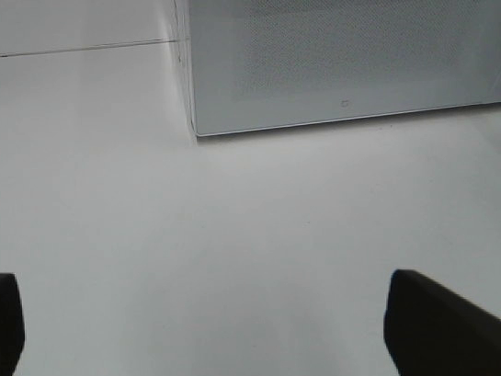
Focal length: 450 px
Camera view: the microwave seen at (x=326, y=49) left or right of the gripper?
right
How far is it, along the gripper's heading, from the fingertips to the microwave? Give it in cm. Digits only.
33.3
